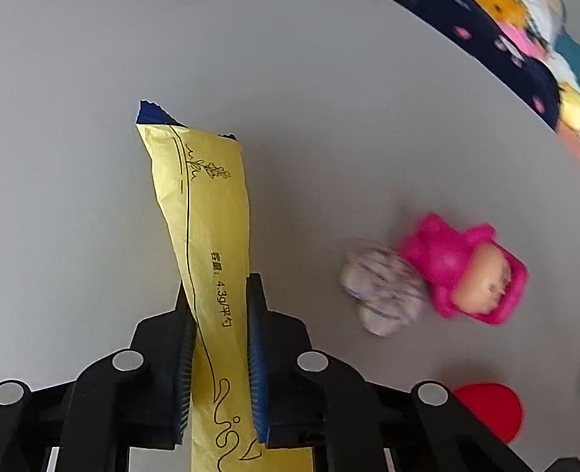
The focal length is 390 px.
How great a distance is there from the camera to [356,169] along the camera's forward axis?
8.27 inches

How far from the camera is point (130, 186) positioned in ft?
0.523

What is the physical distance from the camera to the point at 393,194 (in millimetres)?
210

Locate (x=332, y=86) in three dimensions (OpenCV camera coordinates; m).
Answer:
(0.031, -0.099, 0.246)

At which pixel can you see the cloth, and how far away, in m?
(384, 288), 0.163 m

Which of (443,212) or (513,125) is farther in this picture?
(513,125)

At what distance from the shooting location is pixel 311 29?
0.283 meters

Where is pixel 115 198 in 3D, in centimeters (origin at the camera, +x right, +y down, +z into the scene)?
(-7.5, -1.6, 15.4)

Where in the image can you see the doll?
[465,266]

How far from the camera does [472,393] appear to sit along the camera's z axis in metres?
0.158

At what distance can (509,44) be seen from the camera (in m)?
0.452

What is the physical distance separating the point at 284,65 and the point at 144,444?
0.779 ft

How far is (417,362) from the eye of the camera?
0.532 ft

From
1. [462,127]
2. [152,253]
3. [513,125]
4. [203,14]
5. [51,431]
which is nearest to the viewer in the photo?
[51,431]

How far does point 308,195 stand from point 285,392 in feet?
0.407

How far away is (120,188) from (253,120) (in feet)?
0.278

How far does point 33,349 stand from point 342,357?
0.120 meters

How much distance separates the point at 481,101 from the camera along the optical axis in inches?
12.46

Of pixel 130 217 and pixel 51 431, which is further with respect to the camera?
pixel 130 217
